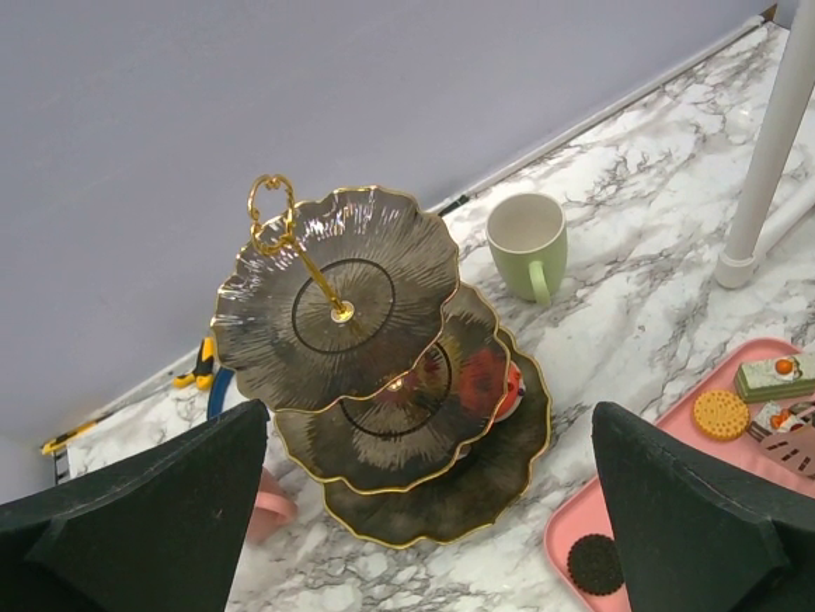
Measure the width of the green mug located at (x=528, y=225) from the image. Give it in millimeters. No need to be exact.
76 mm

Sanity check: how long is the green mug located at (x=528, y=225) really? Give it in millimeters. No need to be exact.
111 mm

Which is closest to the camera between the green mug located at (x=528, y=225) and the yellow pastry located at (x=721, y=414)?
The yellow pastry

How far is the pink mug located at (x=275, y=511) from me, looking through this camera? Give it in millimeters. No need to be exact.
479 mm

